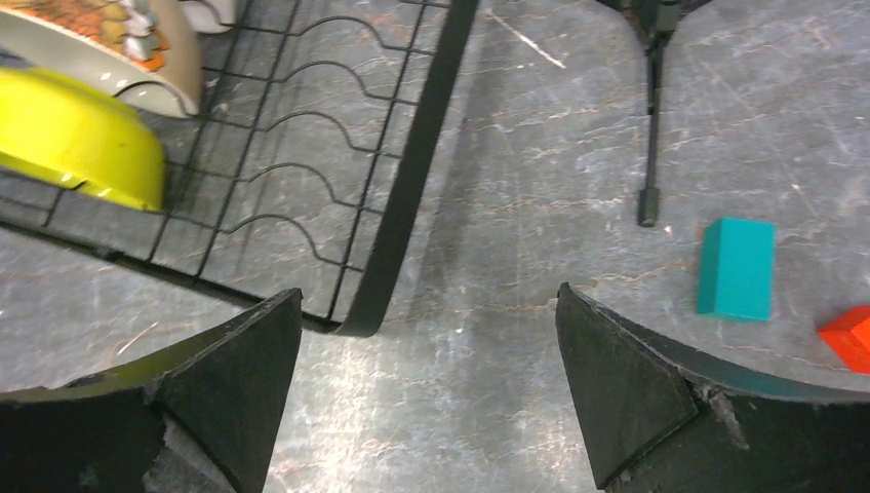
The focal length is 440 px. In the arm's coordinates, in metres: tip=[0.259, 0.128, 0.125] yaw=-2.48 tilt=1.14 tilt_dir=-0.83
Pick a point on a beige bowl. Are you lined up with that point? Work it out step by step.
Beige bowl: pixel (119, 43)
Where the gripper would land if lowered straight down: (464, 323)
Error right in the image ~ -0.165 m
Error up in the image ~ 0.138 m
Image right, in the arm's axes = (cos(yaw), sin(yaw)) = (cos(-2.48), sin(-2.48)) = (-0.789, -0.614)
Image up, in the arm's axes = (-sin(yaw), cos(yaw)) = (0.614, -0.789)
Move = error right * image right + error up * image up = -0.165 * (-0.789, -0.614) + 0.138 * (0.614, -0.789) = (0.215, -0.008) m
Goal = tip + move = (0.259, 0.128) + (0.215, -0.008) = (0.474, 0.120) m
Length of the move = sqrt(0.215**2 + (-0.008)**2) = 0.215 m
Lined up (within 0.02 m)? 0.215 >= 0.02, so no
